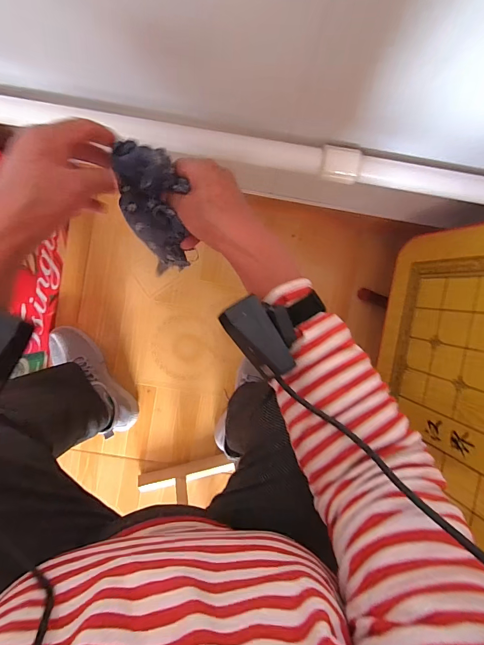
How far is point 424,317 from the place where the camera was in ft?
1.841

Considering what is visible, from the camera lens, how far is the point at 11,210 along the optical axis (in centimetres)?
24.2

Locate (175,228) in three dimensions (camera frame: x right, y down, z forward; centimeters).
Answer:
(-7.0, -10.0, 37.2)

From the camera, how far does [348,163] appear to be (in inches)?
17.19

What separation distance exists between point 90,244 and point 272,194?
417 mm

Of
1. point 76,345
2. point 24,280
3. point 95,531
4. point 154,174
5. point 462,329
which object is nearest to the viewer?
point 154,174

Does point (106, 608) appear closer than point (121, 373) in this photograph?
Yes

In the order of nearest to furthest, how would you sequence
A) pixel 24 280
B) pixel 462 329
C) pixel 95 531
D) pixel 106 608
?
pixel 106 608
pixel 95 531
pixel 462 329
pixel 24 280

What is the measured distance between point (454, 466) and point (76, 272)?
0.780 metres

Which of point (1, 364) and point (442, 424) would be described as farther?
point (442, 424)

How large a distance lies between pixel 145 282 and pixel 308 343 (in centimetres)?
56.4

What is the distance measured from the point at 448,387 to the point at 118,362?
635 mm

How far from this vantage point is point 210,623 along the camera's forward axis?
20.5 centimetres

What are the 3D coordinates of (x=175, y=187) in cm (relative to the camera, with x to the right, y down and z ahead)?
(-6.6, -13.6, 35.1)

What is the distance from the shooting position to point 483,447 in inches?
17.12

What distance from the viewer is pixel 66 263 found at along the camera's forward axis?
768mm

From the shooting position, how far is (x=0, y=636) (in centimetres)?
19.8

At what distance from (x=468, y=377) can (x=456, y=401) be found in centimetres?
3.8

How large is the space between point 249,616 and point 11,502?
28.5cm

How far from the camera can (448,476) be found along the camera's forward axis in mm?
474

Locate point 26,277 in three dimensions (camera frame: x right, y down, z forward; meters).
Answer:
(-0.401, -0.084, 0.650)

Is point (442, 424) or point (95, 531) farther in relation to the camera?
point (442, 424)

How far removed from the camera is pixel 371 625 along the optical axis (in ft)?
0.640
